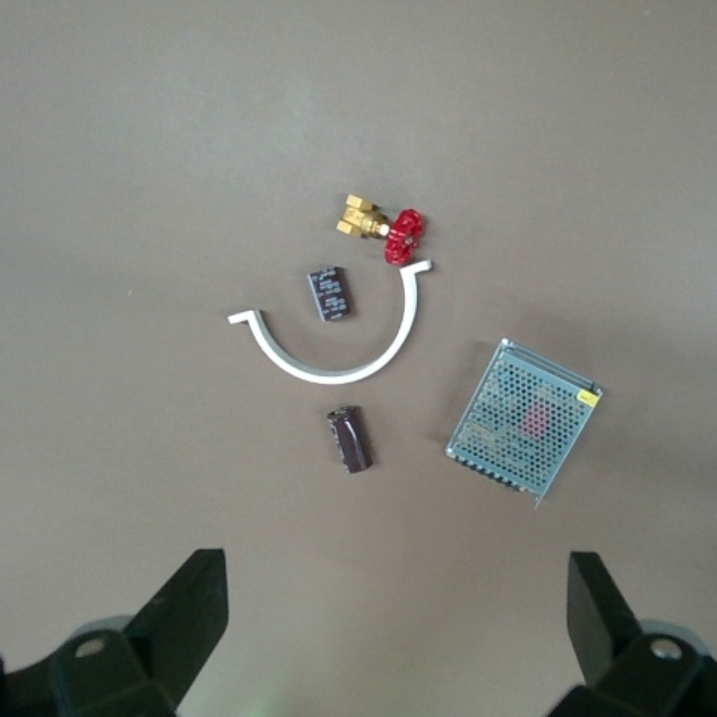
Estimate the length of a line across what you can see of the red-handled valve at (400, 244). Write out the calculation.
Real size ≈ 5.1 cm
Opposite edges: (393, 263), (414, 209)
Size in the image = √((414 - 393)² + (263 - 209)²) = 58 px
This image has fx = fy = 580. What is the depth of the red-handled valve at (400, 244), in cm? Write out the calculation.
Distance from the camera = focal length · real size / size in the image = 580 · 5.1 / 58 = 51.0 cm
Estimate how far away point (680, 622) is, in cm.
61.0
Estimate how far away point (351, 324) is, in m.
0.567
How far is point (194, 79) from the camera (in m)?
0.527
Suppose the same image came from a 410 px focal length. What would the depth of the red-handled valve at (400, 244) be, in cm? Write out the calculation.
Distance from the camera = focal length · real size / size in the image = 410 · 5.1 / 58 = 36.1 cm
